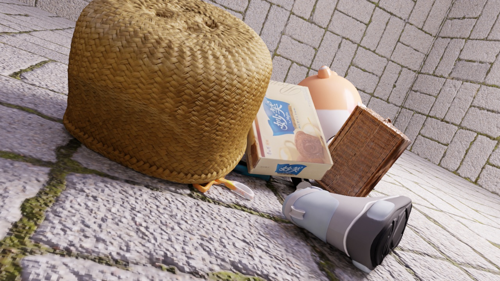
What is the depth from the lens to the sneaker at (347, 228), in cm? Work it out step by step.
Edge pixels: (300, 184), (393, 249)
Physical span parallel to the image plane ≈ 18.1 cm
Apparent span = √((393 - 300)² + (249 - 184)²) = 113 px
Focal length ≈ 360 px
Distance = focal length × physical span / apparent span = 360 × 18.1 / 113 = 57.7 cm
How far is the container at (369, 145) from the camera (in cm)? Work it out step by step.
Edge pixels: (389, 118), (334, 193)
Physical span parallel to the image plane ≈ 19.9 cm
Apparent span = √((389 - 334)² + (193 - 118)²) = 93 px
Distance = focal length × physical span / apparent span = 360 × 19.9 / 93 = 77.0 cm
